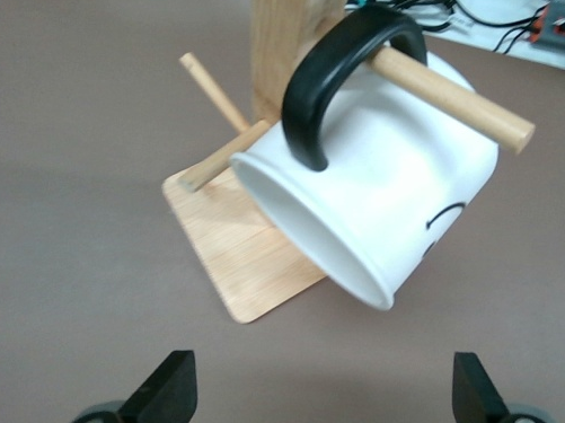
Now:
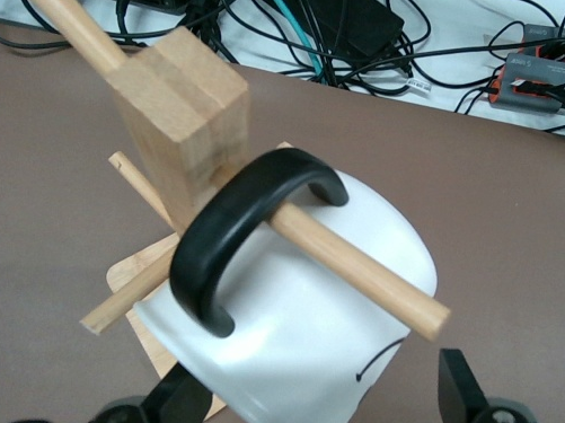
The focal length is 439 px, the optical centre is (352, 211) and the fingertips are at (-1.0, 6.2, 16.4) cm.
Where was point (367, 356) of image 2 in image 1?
[438, 207]
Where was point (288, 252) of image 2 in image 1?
[375, 105]
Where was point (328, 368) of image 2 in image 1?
[406, 208]
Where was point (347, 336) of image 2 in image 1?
[424, 184]
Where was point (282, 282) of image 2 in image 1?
[370, 130]
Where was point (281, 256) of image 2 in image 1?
[369, 109]
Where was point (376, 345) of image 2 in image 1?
[445, 198]
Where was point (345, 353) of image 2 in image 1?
[421, 198]
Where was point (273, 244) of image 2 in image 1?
[362, 98]
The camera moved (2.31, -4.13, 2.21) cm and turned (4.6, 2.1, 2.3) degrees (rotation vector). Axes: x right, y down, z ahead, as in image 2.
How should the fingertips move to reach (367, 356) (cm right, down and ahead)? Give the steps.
In image 1: (438, 207)
Lens distortion: small
Corrected for the turn = (438, 207) rotated by (-4.6, -2.1, -2.3) degrees = (422, 239)
Shift in y = 239 - 356 = -117 px
Pixels from centre = 239 - 211 = 28 px
Depth = (focal length * move down - pixels from centre * move ahead) / shift = (439 * (-4.13) - 28 * 2.21) / (-117) = (-1813.07 - 61.88) / (-117) = -1874.95 / (-117) = 16.0 cm
Right of the camera = (x - centre x) * depth / focal length = (367 - 352) * 16.0 / 439 = 0.5 cm
Down from the camera = (y - centre y) * depth / focal length = (356 - 211) * 16.0 / 439 = 5.3 cm
Offset = (right, down, depth) - fingertips = (0.5, 5.3, 16.0) - (-1.0, 6.2, 16.4) = (1.5, -0.9, -0.4) cm
Would the fingertips close on that exact spot? yes
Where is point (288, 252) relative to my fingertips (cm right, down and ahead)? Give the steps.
In image 1: (375, 105)
Lens distortion: small
Corrected for the turn = (375, 105) rotated by (-4.6, -2.1, -2.3) degrees = (355, 141)
Shift in y = 141 - 252 = -111 px
Pixels from centre = 141 - 211 = -70 px
Depth = (focal length * move down - pixels from centre * move ahead) / shift = (439 * (-4.13) - (-70) * 2.21) / (-111) = (-1813.07 - (-154.7)) / (-111) = -1658.37 / (-111) = 14.9 cm
Right of the camera = (x - centre x) * depth / focal length = (288 - 352) * 14.9 / 439 = -2.2 cm
Down from the camera = (y - centre y) * depth / focal length = (252 - 211) * 14.9 / 439 = 1.4 cm
Offset = (right, down, depth) - fingertips = (-2.2, 1.4, 14.9) - (-1.0, 6.2, 16.4) = (-1.2, -4.8, -1.5) cm
Would the fingertips close on that exact spot? no
